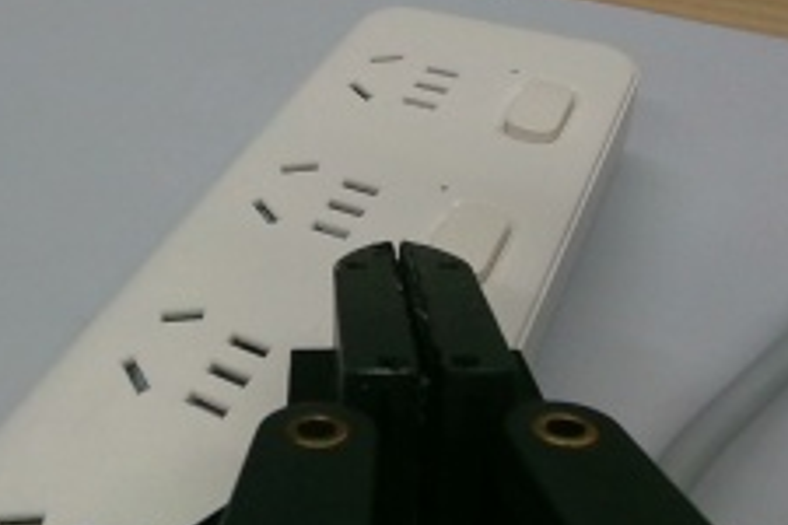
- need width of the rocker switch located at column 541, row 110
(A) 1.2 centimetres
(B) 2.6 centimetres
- A
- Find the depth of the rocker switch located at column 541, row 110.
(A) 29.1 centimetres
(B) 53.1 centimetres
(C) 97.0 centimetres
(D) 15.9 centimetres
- D
